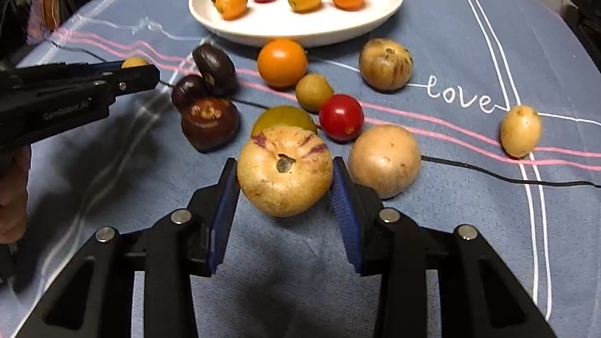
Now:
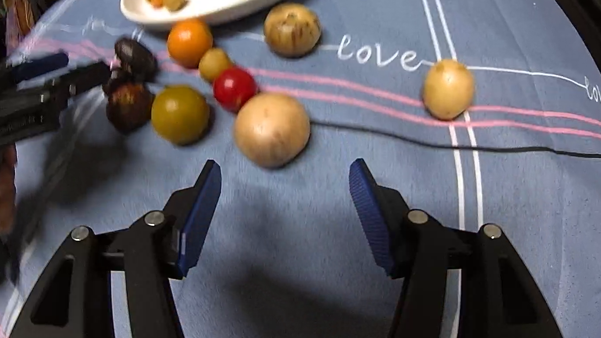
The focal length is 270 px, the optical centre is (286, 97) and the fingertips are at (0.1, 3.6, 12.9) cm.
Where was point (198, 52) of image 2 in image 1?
[296, 74]
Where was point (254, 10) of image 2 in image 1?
[342, 39]
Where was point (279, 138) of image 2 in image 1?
[404, 169]
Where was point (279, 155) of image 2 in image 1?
[401, 186]
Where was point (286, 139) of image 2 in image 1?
[410, 170]
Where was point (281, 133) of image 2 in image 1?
[405, 164]
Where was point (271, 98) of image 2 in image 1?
[393, 130]
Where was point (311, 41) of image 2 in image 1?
[406, 78]
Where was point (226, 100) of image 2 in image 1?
[336, 127]
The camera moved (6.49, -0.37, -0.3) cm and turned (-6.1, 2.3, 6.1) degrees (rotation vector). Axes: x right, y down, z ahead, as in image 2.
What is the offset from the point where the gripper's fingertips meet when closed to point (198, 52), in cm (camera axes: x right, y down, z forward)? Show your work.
Match in image 1: (296, 74)
Lens distortion: small
With the camera's turn undone = (296, 74) rotated by (6.1, -2.3, -6.1) degrees = (281, 44)
Parallax in x = 281 − 198 = 83 px
Pixels from centre = 281 − 286 = -5 px
Depth = (focal length × move right − pixels from centre × move ahead) / parallax = (270 × 6.49 − (-5) × (-0.3)) / 83 = (1752.3 − 1.5) / 83 = 1750.8 / 83 = 21.1 cm
Right of the camera ≈ -7.2 cm
Down from the camera ≈ -3.6 cm
Offset = (right, down, depth) − fingertips = (-7.2, -3.6, 21.1) − (0.1, 3.6, 12.9) = (-7.3, -7.2, 8.2) cm
Would the fingertips close on that exact spot? no
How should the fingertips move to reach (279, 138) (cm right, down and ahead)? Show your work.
Match in image 1: (404, 169)
Lens distortion: too large to triangulate
Depth ≈ 13.8 cm
Right of the camera = (x − centre x) × depth / focal length = (279 − 286) × 13.8 / 270 = -0.4 cm
Down from the camera = (y − centre y) × depth / focal length = (138 − 97) × 13.8 / 270 = 2.1 cm
Offset = (right, down, depth) − fingertips = (-0.4, 2.1, 13.8) − (0.1, 3.6, 12.9) = (-0.5, -1.5, 0.9) cm
Would the fingertips close on that exact spot? maybe
